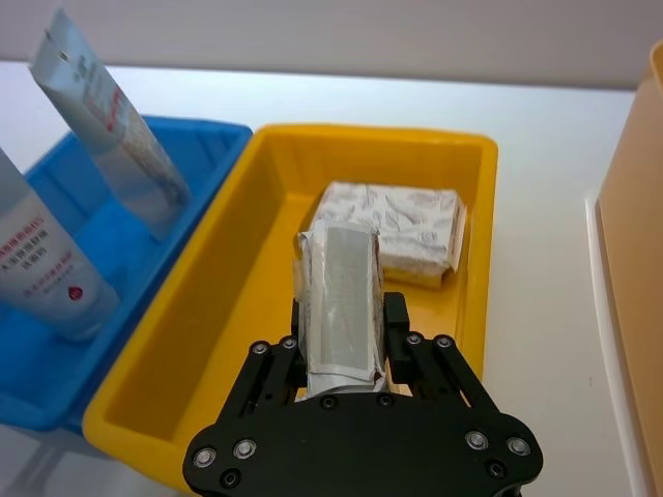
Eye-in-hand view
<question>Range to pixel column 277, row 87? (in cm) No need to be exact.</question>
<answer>48</answer>
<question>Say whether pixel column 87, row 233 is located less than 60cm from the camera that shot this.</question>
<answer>yes</answer>
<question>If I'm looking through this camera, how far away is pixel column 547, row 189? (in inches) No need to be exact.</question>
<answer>13</answer>
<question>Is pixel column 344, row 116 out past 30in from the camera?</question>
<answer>no</answer>
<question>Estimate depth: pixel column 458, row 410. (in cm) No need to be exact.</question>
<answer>11</answer>
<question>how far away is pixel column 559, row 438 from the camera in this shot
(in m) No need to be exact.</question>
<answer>0.22</answer>
